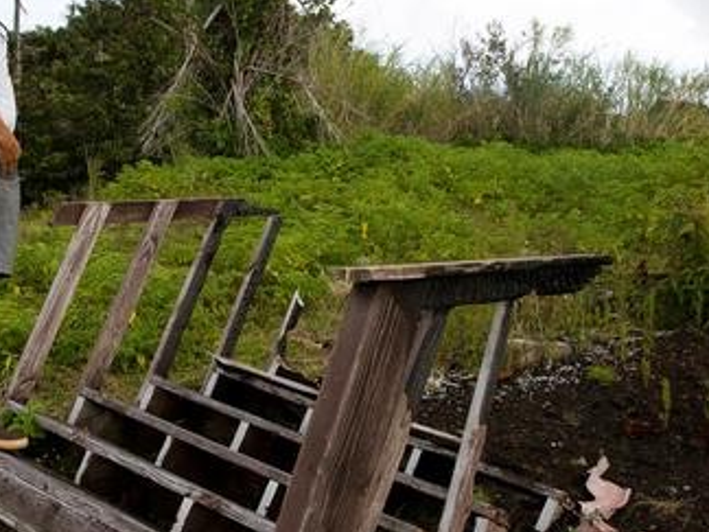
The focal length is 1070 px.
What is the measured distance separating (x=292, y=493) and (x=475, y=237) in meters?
6.69

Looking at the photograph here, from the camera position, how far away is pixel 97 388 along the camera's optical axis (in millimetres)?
4263

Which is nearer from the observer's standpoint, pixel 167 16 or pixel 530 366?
pixel 530 366

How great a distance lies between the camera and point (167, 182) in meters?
11.4

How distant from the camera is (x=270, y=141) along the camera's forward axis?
1329cm

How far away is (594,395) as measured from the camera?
5.08m

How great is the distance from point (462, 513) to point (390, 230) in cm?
607

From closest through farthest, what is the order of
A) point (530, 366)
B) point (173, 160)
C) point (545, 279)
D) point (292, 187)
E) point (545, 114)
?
point (545, 279)
point (530, 366)
point (292, 187)
point (173, 160)
point (545, 114)

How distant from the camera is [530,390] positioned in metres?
5.28

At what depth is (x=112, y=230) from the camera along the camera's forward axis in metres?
9.94

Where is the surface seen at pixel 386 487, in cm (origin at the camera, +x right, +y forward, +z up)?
(9, 307, -63)

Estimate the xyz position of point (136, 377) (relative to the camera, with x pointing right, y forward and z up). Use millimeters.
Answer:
(-1298, 6279, -662)

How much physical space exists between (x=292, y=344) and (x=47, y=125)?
1256 centimetres

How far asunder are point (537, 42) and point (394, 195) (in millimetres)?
6860

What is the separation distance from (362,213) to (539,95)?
7.17m

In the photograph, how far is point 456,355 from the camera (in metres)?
6.18

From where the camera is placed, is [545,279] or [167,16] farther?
[167,16]

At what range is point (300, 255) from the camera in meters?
8.51

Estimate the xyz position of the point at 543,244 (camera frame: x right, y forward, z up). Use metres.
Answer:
(1.63, 9.41, 0.20)

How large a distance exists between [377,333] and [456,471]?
69 cm

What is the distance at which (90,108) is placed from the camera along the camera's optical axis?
17155 mm

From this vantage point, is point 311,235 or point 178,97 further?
point 178,97

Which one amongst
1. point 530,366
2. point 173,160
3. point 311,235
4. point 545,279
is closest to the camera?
point 545,279
